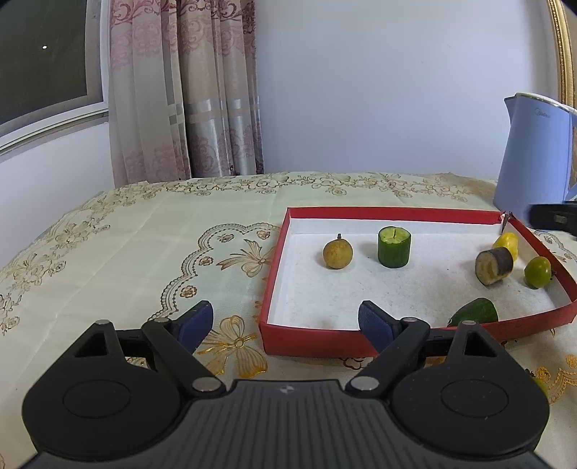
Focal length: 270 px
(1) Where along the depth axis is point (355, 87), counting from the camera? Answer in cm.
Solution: That's 96.7 centimeters.
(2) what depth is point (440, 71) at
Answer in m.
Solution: 0.774 meters from the camera.
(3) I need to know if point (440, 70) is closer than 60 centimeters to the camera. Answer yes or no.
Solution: no
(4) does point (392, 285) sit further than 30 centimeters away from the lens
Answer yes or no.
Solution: no
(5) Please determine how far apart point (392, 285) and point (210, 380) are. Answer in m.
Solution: Approximately 0.216 meters.
